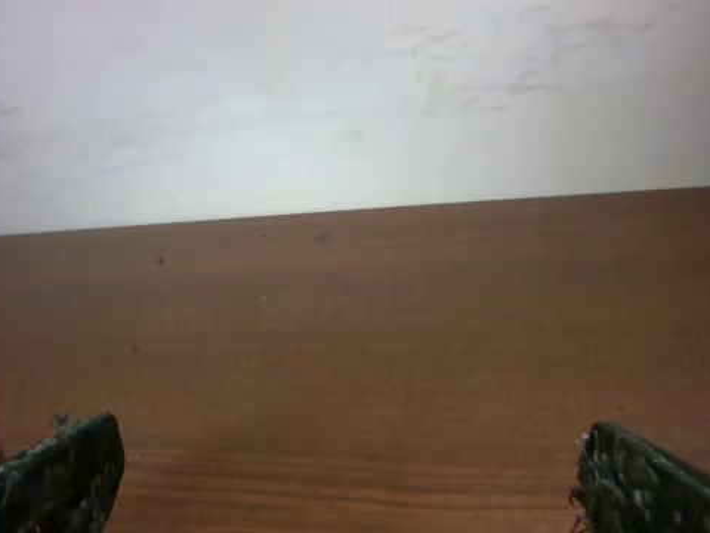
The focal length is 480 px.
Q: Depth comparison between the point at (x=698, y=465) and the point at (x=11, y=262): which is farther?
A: the point at (x=11, y=262)
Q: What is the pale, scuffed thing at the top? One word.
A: Wall
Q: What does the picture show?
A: A brown wood-grain surface meets a scuffed white wall, with two dark, mottled gripper fingers at the bottom corners.
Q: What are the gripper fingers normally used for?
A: They are used for grasping and holding objects.
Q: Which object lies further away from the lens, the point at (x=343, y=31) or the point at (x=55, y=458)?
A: the point at (x=343, y=31)
